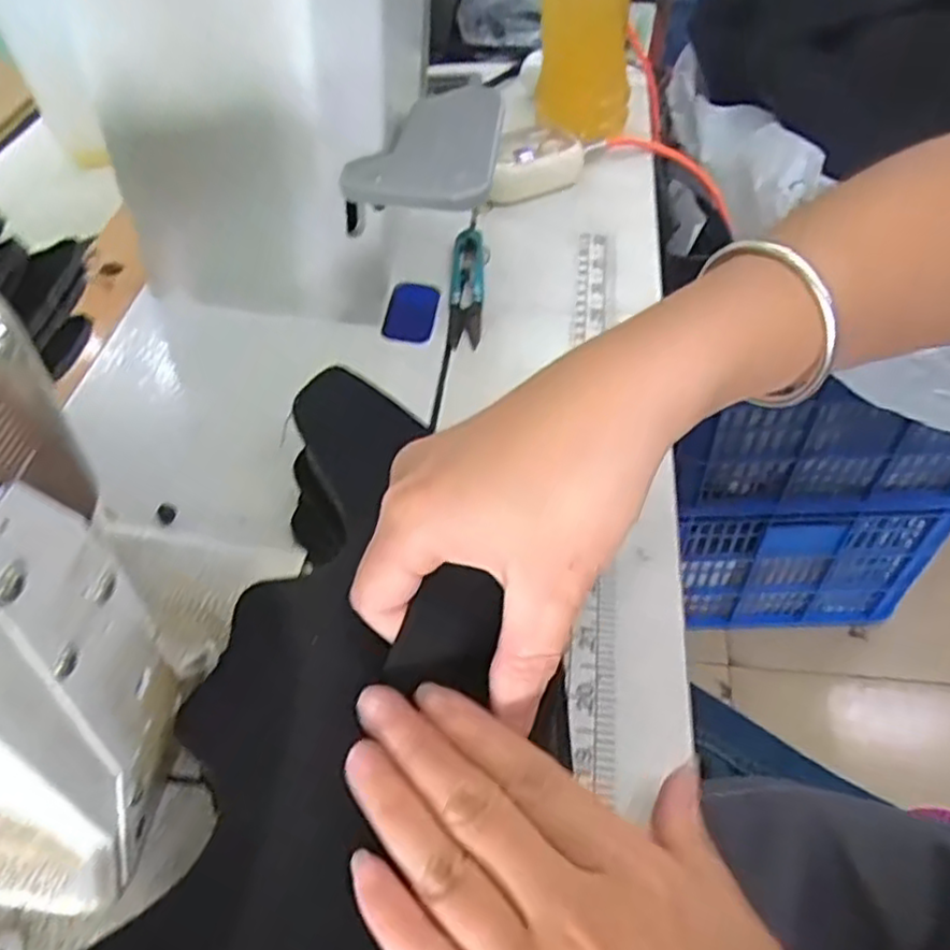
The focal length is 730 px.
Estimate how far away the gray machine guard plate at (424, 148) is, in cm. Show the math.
Opposite edges: (344, 166), (495, 165)
Real size ≈ 7.6 cm
Size in pixels = √((495 - 344)² + (166 - 165)²) = 151 px
Distance from the camera = focal length × real size / size in pixels = 730 × 7.6 / 151 = 36.7 cm
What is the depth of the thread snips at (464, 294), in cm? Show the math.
Opposite edges: (474, 224), (469, 344)
Real size ≈ 7.2 cm
Size in pixels = √((474 - 469)² + (344 - 224)²) = 120 px
Distance from the camera = focal length × real size / size in pixels = 730 × 7.2 / 120 = 43.8 cm
